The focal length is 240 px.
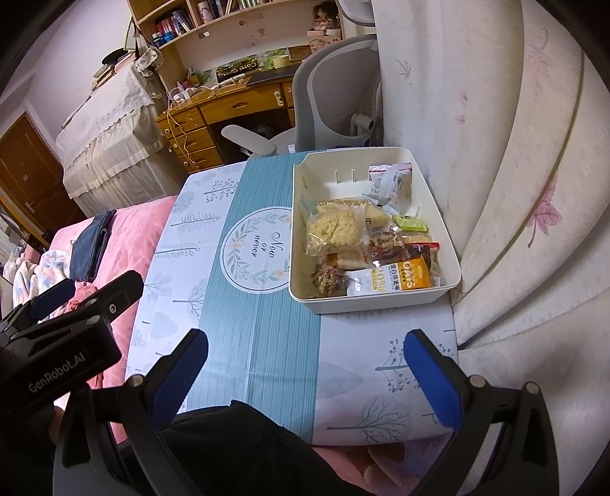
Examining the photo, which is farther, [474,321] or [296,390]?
[296,390]

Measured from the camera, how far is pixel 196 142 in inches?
48.23

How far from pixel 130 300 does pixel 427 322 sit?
1.271 feet

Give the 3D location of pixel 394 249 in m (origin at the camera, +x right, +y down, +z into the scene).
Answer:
(0.134, -0.021, 0.334)

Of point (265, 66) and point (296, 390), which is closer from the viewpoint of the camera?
point (296, 390)

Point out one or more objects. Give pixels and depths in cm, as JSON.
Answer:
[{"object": "white bin", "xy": [435, 214], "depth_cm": 34.3}, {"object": "orange packet", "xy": [397, 282], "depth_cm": 31.1}]

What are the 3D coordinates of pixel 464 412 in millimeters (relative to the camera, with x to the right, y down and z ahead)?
(56, 53, 56)

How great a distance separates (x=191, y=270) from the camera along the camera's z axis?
0.472 meters

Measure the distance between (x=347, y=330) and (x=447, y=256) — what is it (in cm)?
19.8

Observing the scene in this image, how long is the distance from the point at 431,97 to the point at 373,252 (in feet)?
1.111

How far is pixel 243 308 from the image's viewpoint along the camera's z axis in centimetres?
40.7

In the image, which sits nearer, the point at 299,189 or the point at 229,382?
the point at 229,382

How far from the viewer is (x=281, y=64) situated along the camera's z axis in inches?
37.85

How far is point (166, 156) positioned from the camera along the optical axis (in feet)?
4.305

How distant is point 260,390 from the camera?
1.090ft

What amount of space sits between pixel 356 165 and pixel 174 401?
1.672ft

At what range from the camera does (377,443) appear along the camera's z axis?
0.857ft

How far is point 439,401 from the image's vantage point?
7.2cm
